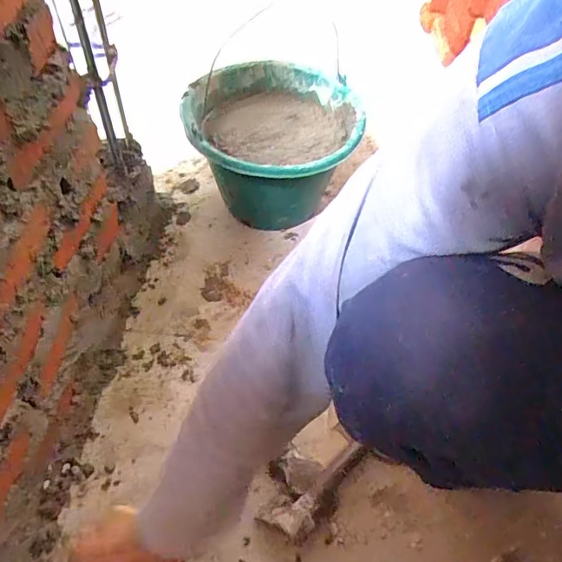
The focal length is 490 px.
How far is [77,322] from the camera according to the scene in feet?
2.024

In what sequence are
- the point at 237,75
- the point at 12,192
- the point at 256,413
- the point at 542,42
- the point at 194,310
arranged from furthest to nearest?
the point at 237,75 → the point at 194,310 → the point at 12,192 → the point at 256,413 → the point at 542,42

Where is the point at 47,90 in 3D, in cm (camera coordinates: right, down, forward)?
(-22.3, -18.2, 47.7)

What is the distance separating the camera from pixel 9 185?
1.450 ft

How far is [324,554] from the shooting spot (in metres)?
0.530

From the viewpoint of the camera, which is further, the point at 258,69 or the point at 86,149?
the point at 258,69

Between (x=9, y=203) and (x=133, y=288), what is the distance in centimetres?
28.4

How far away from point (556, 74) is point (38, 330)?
0.502m

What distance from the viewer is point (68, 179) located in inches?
21.34

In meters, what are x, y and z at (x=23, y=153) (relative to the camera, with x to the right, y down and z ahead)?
(-0.234, -0.116, 0.454)

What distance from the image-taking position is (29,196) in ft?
1.564

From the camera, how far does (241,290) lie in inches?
29.07

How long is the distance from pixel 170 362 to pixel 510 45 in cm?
55.3

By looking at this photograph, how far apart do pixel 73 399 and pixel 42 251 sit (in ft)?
0.669

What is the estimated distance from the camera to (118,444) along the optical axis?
596mm

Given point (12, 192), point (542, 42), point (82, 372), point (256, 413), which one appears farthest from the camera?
point (82, 372)

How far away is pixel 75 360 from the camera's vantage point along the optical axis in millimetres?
608

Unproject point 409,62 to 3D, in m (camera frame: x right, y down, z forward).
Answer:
(0.332, -0.562, 1.268)

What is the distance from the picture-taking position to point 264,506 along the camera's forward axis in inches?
21.62

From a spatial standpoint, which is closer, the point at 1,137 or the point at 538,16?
the point at 538,16

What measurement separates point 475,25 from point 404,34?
213 mm

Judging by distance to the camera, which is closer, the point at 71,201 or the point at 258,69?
the point at 71,201

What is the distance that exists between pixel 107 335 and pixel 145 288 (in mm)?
93
